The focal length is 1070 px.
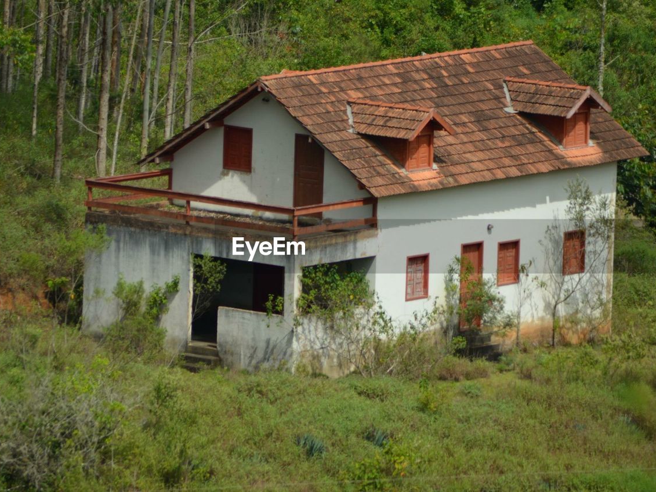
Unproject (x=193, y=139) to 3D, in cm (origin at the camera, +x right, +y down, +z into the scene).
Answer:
(-267, -211, 2115)

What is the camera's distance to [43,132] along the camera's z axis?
29.2 metres

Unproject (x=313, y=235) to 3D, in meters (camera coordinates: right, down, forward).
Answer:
(-0.25, -0.18, 18.53)

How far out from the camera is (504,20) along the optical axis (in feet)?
136

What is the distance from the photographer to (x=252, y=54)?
37464 mm

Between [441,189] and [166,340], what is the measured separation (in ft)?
19.0

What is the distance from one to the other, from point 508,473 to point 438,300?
21.6 feet

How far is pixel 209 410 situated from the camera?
50.5 feet

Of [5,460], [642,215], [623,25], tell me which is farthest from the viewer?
[623,25]

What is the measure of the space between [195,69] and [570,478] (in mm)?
25329

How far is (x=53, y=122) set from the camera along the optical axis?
3014cm

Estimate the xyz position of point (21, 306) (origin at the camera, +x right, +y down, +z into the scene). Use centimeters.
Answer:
(-590, 116, 2055)

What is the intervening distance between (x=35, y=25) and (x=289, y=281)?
18508 mm

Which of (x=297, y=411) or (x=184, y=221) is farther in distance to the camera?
(x=184, y=221)

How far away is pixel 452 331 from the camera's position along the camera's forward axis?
804 inches

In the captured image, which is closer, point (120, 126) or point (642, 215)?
point (642, 215)

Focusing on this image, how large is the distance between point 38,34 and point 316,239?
14568 millimetres

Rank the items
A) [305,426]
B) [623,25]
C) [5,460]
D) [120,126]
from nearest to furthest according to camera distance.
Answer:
[5,460]
[305,426]
[120,126]
[623,25]

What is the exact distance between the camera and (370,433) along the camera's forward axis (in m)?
15.0

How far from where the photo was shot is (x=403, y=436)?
14.8 meters

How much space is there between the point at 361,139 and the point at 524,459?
7.56 m

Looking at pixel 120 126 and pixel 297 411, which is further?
pixel 120 126

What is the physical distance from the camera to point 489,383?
18709 millimetres
